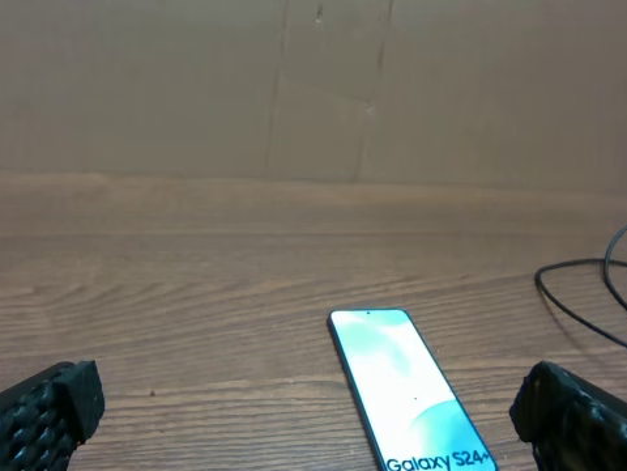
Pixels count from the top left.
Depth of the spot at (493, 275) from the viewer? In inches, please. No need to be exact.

19 inches

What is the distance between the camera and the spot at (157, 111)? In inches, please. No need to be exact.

22 inches

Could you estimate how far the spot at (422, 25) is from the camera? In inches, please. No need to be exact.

23 inches

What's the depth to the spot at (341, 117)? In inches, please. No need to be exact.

25 inches

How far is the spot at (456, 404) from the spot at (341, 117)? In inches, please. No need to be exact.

17 inches

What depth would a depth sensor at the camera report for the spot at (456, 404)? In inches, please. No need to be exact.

12 inches

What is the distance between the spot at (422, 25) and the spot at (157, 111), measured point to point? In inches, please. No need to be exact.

15 inches

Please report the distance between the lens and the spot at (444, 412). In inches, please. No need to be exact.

12 inches

